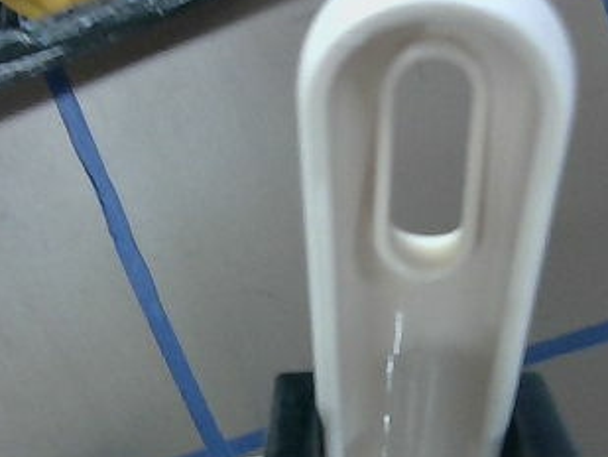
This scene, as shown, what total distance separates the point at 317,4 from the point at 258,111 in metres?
0.050

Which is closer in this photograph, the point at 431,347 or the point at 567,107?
the point at 567,107

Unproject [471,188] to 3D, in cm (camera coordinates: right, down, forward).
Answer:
(2.3, -0.6, 12.7)

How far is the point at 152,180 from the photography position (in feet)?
1.302

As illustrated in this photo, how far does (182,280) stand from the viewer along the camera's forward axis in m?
0.404

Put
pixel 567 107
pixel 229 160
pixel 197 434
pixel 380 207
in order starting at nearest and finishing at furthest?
pixel 567 107, pixel 380 207, pixel 229 160, pixel 197 434

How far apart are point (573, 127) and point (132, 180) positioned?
0.188 m

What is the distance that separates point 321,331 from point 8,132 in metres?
0.303

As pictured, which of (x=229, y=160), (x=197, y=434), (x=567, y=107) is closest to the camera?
(x=567, y=107)

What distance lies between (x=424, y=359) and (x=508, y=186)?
0.036 m

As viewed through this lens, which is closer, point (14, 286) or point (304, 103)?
point (304, 103)

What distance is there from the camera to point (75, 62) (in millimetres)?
390

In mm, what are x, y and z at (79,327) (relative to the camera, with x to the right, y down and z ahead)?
(-101, 45, 414)

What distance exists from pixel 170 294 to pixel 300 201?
0.072 meters

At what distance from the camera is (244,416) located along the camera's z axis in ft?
1.356

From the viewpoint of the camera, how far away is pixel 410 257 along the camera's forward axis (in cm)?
13.4

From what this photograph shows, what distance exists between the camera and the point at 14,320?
1.369ft

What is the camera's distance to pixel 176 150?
1.290ft

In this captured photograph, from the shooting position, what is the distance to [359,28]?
0.103 metres

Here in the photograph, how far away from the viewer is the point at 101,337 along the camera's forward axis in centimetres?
41.3

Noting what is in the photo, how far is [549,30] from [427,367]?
60 millimetres

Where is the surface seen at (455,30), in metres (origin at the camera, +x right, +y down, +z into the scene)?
(0.018, -0.024, 0.108)

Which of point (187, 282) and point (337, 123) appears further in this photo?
point (187, 282)
